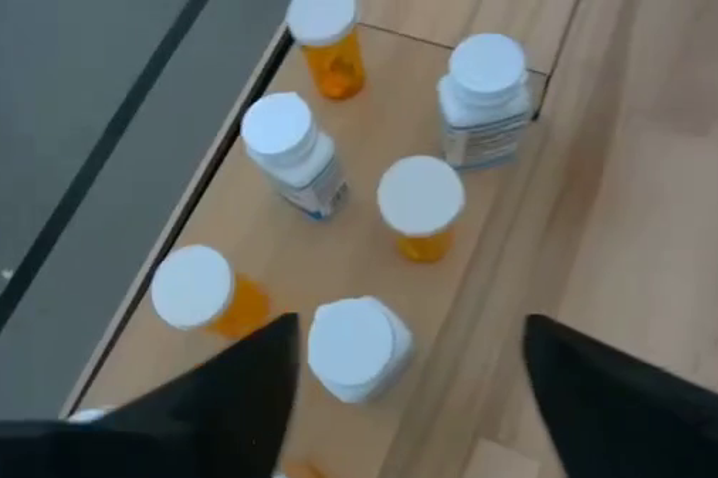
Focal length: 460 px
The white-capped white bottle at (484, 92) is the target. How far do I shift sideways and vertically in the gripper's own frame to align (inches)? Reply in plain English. Aligning the claw with the white-capped white bottle at (484, 92) in gripper coordinates takes 1.7 inches right and 2.2 inches up.
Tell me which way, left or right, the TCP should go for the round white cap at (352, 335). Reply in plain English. The lateral correction needed for the round white cap at (352, 335) is to the left.
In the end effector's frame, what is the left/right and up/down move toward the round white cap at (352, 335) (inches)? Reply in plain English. In the tool frame, pointing the fingers straight at the round white cap at (352, 335) calls for a shift of 0.9 inches left and 1.8 inches down.
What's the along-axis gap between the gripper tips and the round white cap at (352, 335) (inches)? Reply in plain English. Counting only the direction the gripper points, the round white cap at (352, 335) is ahead of the jaw tips by 3.2 inches.
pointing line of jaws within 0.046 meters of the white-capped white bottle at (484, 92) No.
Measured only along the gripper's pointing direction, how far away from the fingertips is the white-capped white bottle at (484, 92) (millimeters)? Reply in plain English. Ignoring sideways offset, the white-capped white bottle at (484, 92) is ahead of the fingertips along the approach axis by 155 millimeters.
